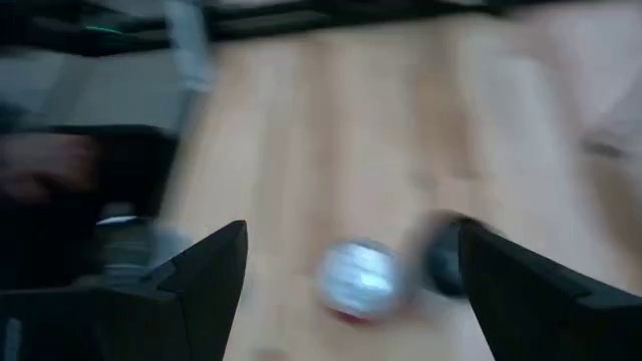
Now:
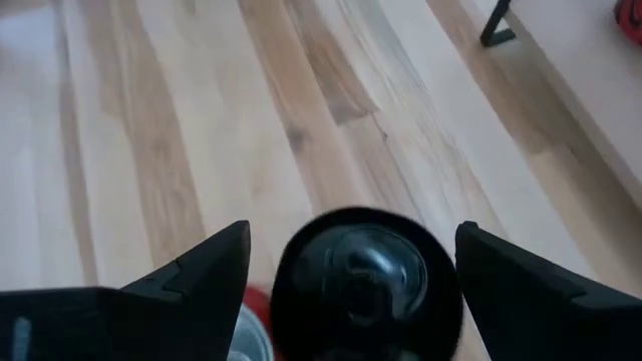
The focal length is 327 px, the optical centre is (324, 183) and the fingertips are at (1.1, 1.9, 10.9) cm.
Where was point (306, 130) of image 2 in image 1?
[430, 176]
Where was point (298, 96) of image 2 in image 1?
[431, 152]
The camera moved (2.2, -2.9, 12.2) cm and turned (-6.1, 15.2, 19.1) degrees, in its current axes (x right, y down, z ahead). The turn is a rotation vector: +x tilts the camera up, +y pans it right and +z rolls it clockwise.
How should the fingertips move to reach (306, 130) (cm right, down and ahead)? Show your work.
Same point in image 1: (430, 176)
Lens distortion: small
Corrected for the turn = (430, 176) rotated by (6.1, -15.2, -19.1) degrees = (329, 123)
Parallax in x = 329 - 306 = 23 px
Pixels from centre = 329 - 324 = 5 px
Depth = (focal length * move right - pixels from centre * move ahead) / parallax = (327 * 2.2 - 5 * 12.2) / 23 = (719.4 - 61) / 23 = 658.4 / 23 = 28.6 cm
Right of the camera = (x - centre x) * depth / focal length = (306 - 324) * 28.6 / 327 = -1.6 cm
Down from the camera = (y - centre y) * depth / focal length = (130 - 183) * 28.6 / 327 = -4.6 cm
Offset = (right, down, depth) - fingertips = (-1.6, -4.6, 28.6) - (1.1, 1.9, 10.9) = (-2.7, -6.5, 17.7) cm
Between the fingers? no
